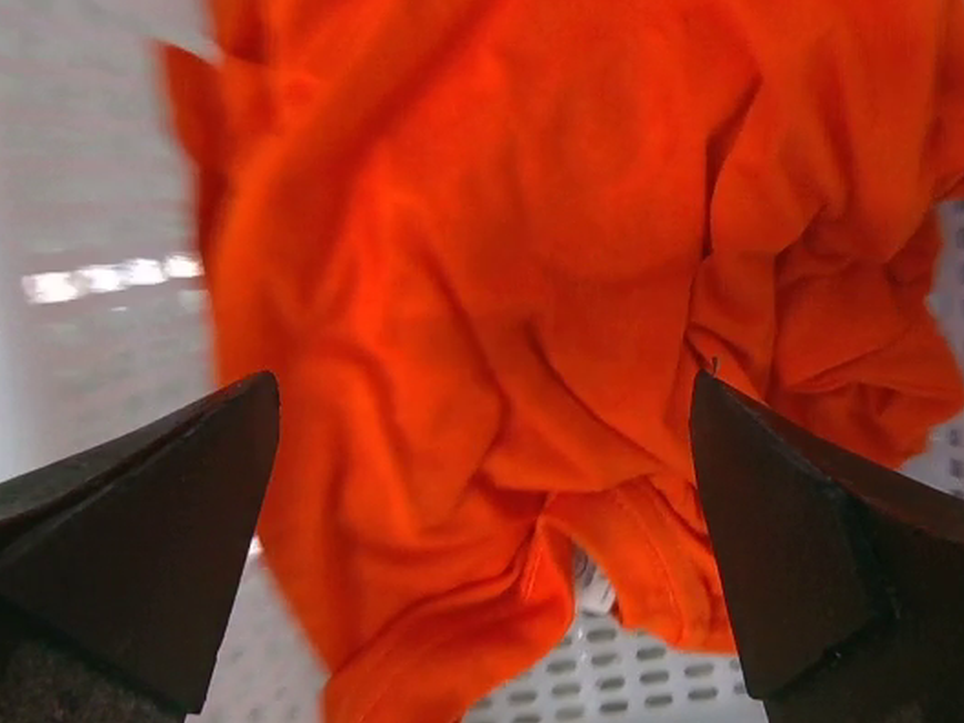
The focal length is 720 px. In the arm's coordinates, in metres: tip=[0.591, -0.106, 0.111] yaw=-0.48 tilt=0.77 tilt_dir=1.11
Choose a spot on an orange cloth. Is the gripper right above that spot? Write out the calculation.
Orange cloth: at (546, 141)
Spot straight below the gripper: (492, 353)
Error right in the image ≈ 0.015 m
Error up in the image ≈ 0.056 m
Image right, in the arm's axes = (cos(yaw), sin(yaw)) = (cos(-0.48), sin(-0.48)) = (0.887, -0.462)
Image up, in the arm's axes = (-sin(yaw), cos(yaw)) = (0.462, 0.887)
Move = error right · image right + error up · image up = 0.015 · (0.887, -0.462) + 0.056 · (0.462, 0.887) = (0.039, 0.043) m
Target = tip + move = (0.591, -0.106) + (0.039, 0.043) = (0.630, -0.063) m
Distance to move = √(0.039² + 0.043²) = 0.058 m
Lined up (within 0.02 m)? 0.058 ≥ 0.02, so no
